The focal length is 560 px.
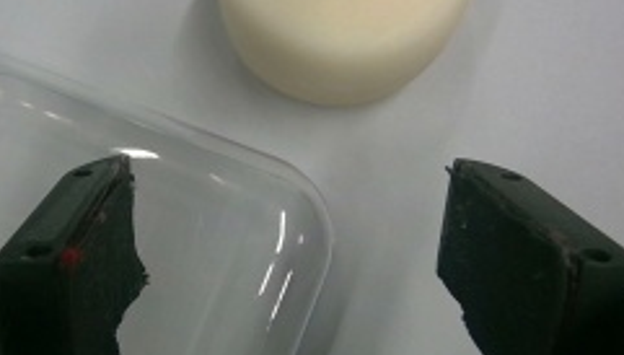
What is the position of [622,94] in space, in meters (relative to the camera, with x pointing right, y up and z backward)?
(0.087, 0.023, -0.170)

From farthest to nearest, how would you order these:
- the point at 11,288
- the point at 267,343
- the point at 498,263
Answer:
the point at 267,343, the point at 498,263, the point at 11,288

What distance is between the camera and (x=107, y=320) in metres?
0.081

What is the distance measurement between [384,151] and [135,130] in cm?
7.4

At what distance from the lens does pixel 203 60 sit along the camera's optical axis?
171 mm

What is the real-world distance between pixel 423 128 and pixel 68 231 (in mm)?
117

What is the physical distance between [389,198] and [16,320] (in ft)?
0.374

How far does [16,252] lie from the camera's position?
0.067m

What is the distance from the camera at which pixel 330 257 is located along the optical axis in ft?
0.524

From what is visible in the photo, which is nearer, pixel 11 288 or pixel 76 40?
pixel 11 288

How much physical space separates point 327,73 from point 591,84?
83mm

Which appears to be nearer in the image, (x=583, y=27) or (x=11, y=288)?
(x=11, y=288)

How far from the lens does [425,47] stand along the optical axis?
0.138m

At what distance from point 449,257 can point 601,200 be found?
0.083m

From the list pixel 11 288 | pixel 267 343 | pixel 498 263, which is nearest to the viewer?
pixel 11 288

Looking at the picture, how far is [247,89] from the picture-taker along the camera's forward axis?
0.169 metres

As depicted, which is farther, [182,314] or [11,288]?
[182,314]

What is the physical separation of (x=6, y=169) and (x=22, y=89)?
1.03 inches

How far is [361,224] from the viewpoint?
162 mm

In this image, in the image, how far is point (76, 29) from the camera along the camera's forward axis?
6.79 inches

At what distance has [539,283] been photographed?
0.257 ft

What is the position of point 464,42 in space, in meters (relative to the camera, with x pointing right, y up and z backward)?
(0.044, 0.040, -0.173)

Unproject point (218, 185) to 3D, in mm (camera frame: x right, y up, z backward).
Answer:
(-28, -2, -163)
